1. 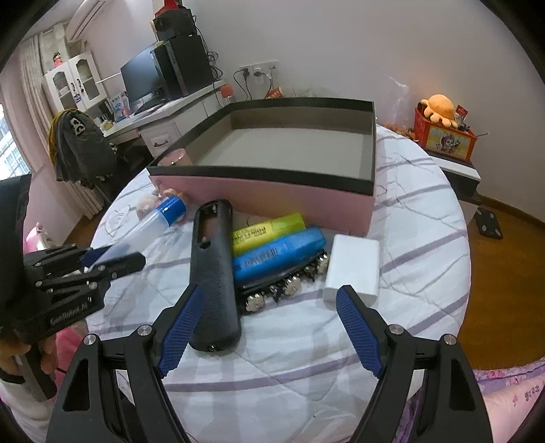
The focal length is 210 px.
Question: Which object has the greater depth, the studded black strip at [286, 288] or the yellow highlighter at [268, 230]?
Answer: The yellow highlighter.

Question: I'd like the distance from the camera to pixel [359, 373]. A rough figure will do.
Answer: 0.11 meters.

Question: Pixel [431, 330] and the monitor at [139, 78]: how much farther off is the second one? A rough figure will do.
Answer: 0.87 meters.

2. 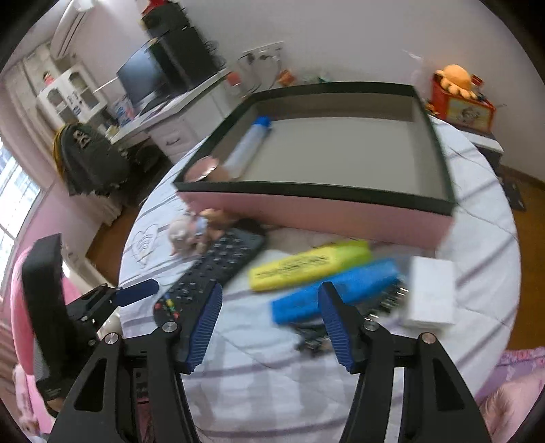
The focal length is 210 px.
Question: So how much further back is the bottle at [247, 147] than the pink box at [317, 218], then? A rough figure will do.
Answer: 0.10 meters.

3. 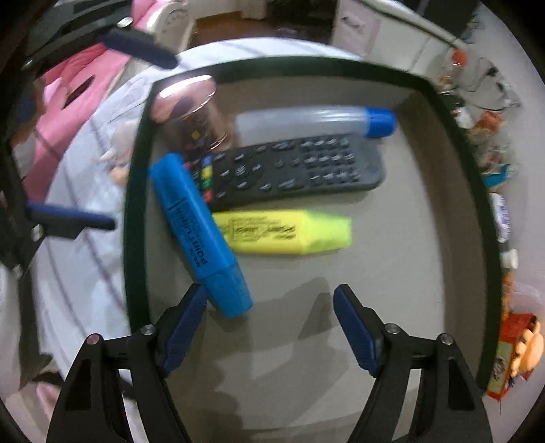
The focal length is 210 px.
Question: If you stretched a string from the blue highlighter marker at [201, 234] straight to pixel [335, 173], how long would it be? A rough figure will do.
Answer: 0.09 meters.

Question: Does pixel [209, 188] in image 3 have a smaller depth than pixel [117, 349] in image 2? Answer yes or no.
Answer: No.

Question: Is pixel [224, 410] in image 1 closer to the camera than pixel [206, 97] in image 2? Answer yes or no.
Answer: Yes.

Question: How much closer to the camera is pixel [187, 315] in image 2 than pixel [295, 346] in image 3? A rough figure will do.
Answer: 0.04 meters.

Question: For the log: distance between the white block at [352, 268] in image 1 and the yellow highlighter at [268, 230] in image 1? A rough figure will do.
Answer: 0.08 meters.

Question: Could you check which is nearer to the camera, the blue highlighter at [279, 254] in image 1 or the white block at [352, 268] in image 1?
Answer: The white block.

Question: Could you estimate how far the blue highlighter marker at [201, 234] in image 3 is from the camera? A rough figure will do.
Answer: 0.11 meters.

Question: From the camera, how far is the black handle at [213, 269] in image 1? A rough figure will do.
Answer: 0.16 meters.

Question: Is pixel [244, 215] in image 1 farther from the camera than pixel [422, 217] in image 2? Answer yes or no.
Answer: Yes.

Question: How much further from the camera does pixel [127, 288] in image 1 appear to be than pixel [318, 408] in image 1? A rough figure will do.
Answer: 0.09 meters.

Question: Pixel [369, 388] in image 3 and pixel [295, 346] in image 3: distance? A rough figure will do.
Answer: 0.07 meters.

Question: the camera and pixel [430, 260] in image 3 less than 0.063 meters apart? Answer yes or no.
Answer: No.

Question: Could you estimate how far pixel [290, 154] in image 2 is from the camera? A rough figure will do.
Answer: 0.26 meters.

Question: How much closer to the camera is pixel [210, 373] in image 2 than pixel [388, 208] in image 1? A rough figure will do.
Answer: 0.05 meters.

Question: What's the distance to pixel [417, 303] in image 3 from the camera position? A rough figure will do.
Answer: 0.12 meters.

